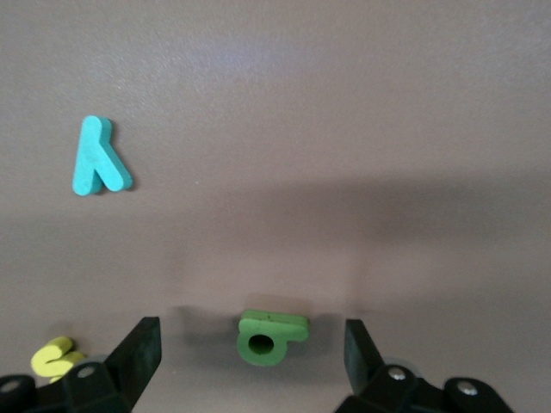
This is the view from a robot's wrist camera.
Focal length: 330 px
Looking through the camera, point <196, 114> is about 14.3 centimeters away.
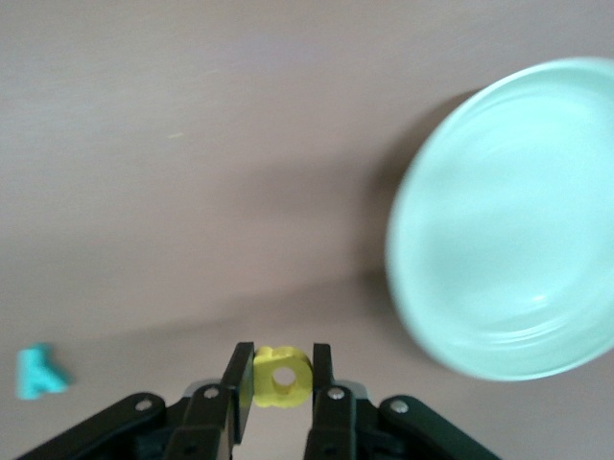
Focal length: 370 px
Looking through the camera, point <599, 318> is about 25.7 centimeters away.
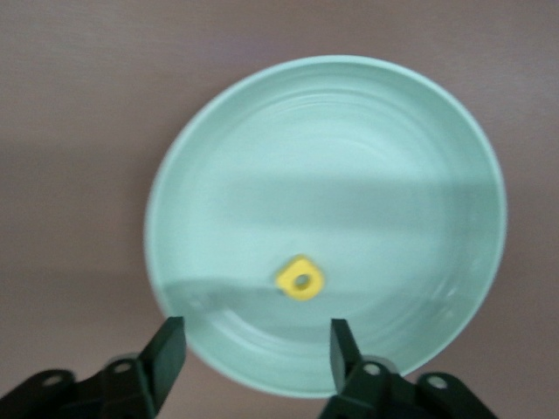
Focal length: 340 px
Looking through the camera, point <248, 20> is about 17.7 centimeters away.
